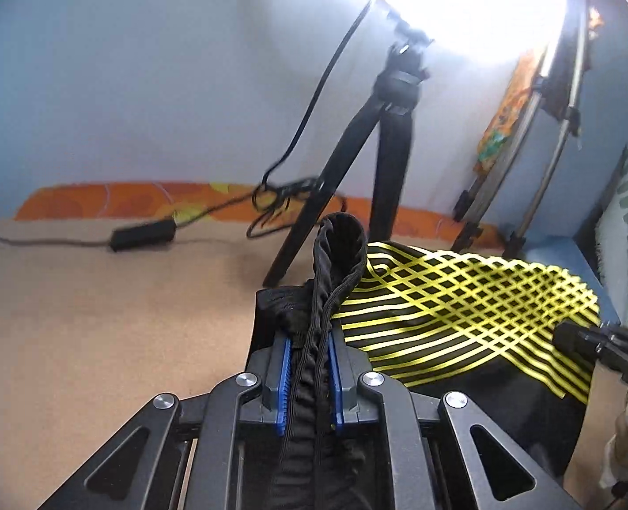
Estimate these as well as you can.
[request] Which sits closer to the camera, the black power brick at x=142, y=233 or the tan mat at x=94, y=317, in this frame? Format: JSON
[reply] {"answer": "tan mat"}
[request] For my depth test, please say which of the black tripod at x=392, y=162 and the orange patterned strip at x=116, y=198 is the farther object. Format: JSON
[reply] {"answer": "orange patterned strip"}
[request] How far off is the point at x=288, y=196 from whoever took this picture? [cm] Format: JSON
[reply] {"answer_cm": 19.8}
[request] How much distance separates the camera from the point at x=115, y=71? [cm] Format: JSON
[reply] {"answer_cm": 19.4}
[request] I'd like the distance from the camera to the point at x=379, y=173. [cm] Format: JSON
[reply] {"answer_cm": 17.5}
